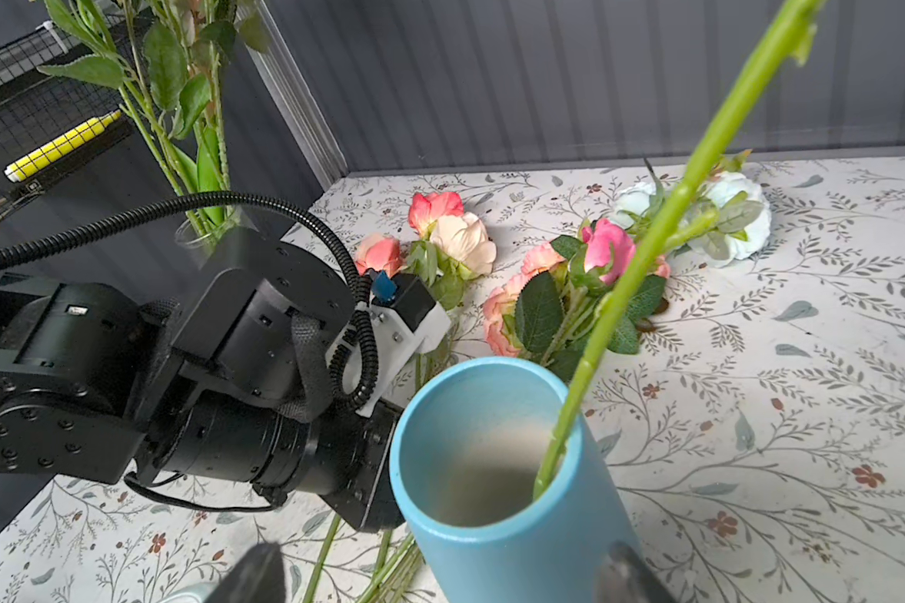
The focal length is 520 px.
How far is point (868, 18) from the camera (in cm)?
47.3
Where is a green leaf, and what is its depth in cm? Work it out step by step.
Position in the image: (537, 309)
Opposite edges: (532, 278), (546, 349)
Span in pixels = sqrt((546 - 532)^2 + (349 - 278)^2) = 72 px
True span ≈ 5.7 cm
Distance = focal length * true span / span in pixels = 520 * 5.7 / 72 = 41.2 cm
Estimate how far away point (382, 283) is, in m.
0.355
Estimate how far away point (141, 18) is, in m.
0.414
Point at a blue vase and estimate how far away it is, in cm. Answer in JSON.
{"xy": [511, 552], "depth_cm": 15.6}
